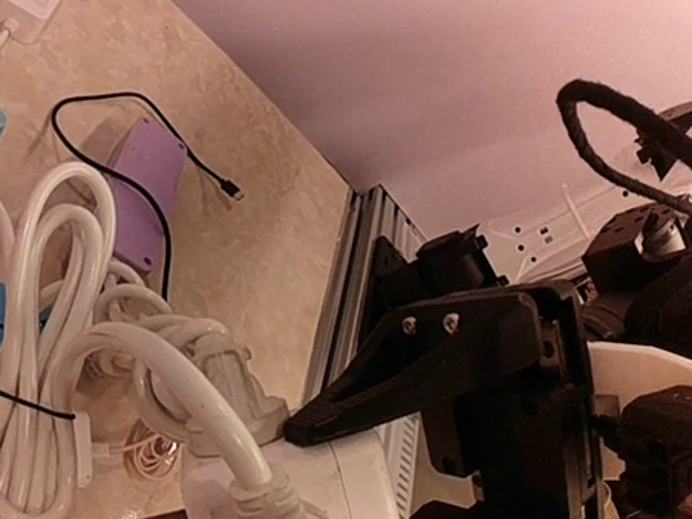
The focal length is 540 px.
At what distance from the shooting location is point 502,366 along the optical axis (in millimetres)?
153

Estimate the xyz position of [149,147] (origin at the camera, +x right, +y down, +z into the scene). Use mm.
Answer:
(-151, -89, 396)

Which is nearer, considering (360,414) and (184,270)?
(360,414)

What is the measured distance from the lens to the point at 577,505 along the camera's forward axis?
0.161 meters

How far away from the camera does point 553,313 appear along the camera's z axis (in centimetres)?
17.3

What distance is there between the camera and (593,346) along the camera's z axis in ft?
0.572

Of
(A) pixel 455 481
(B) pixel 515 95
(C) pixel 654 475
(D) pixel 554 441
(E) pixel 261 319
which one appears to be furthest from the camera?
(B) pixel 515 95

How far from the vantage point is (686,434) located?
0.373 feet

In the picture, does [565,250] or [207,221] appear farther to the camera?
[565,250]

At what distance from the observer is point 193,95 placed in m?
0.525

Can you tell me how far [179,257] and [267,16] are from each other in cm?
38.2

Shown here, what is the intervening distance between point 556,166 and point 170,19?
1.799ft

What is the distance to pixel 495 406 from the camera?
185mm

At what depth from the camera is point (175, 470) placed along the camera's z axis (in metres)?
0.319

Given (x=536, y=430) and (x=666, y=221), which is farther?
(x=666, y=221)

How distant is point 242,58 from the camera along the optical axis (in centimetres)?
67.3

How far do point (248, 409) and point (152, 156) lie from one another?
0.300 metres

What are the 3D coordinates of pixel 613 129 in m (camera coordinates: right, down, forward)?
(0.376, -0.184, 0.684)

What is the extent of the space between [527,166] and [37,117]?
2.064ft

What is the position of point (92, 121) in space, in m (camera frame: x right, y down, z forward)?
(-0.201, -0.114, 0.394)

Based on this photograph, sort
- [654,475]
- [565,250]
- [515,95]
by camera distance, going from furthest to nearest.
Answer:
[515,95] > [565,250] > [654,475]

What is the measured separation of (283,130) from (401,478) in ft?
1.373

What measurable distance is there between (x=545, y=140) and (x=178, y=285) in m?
0.548
